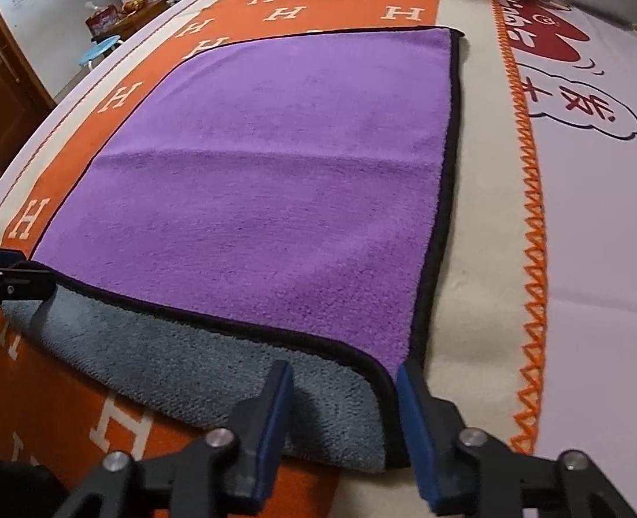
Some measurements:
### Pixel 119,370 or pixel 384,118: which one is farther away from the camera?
pixel 384,118

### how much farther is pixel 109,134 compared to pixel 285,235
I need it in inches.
4.6 in

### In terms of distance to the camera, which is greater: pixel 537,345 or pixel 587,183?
pixel 587,183

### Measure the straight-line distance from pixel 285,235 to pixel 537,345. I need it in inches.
5.1 in

